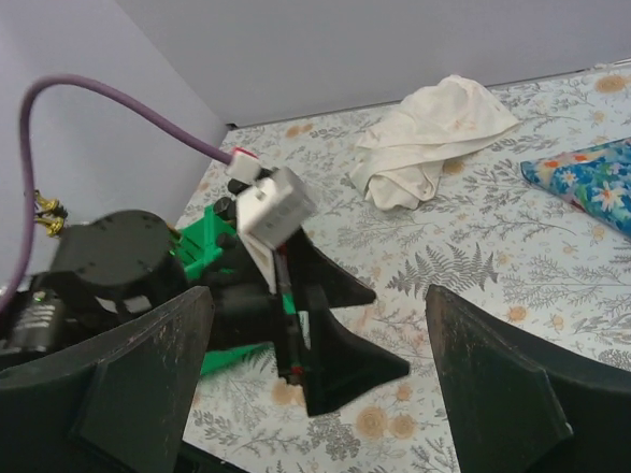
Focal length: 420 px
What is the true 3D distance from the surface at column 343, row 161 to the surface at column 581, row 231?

438mm

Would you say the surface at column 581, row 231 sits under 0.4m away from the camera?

no

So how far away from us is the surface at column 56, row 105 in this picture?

827mm

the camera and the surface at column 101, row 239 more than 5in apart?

yes

